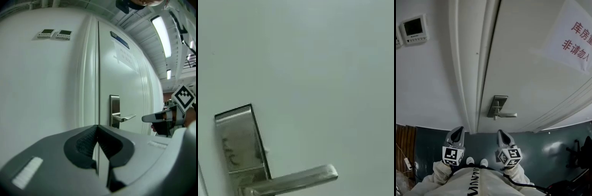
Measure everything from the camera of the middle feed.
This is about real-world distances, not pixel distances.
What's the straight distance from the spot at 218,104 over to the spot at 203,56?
4.1 inches.
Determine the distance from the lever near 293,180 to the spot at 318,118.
4.2 inches.
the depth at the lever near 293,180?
6.8 inches.
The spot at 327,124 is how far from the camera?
9.7 inches.
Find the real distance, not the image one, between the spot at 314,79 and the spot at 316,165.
5.4 inches.
